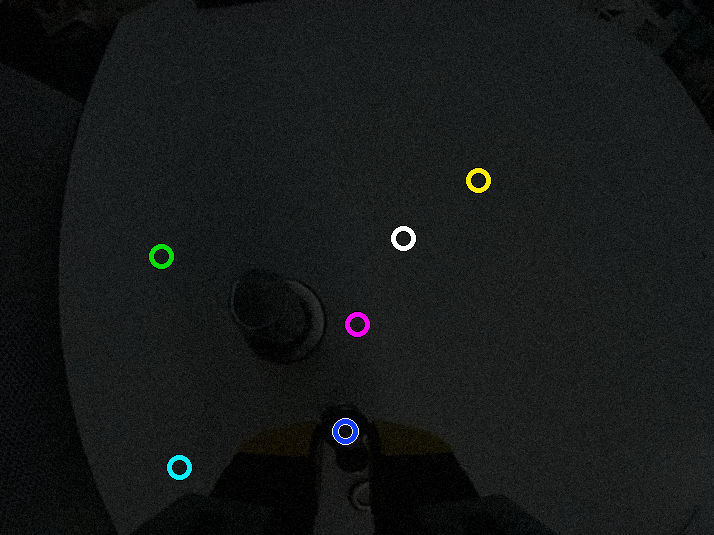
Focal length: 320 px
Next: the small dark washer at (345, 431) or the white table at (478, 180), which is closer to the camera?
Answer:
The small dark washer
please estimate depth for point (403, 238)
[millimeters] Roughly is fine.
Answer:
167 mm
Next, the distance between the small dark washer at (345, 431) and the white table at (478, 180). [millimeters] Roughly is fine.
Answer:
159 mm
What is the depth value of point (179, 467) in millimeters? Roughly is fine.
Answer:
121 mm
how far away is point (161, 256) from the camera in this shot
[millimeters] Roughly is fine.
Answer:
151 mm
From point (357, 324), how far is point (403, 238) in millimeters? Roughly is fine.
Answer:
51 mm
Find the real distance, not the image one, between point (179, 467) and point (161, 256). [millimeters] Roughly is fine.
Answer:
115 mm
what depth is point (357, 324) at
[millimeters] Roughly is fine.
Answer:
152 mm
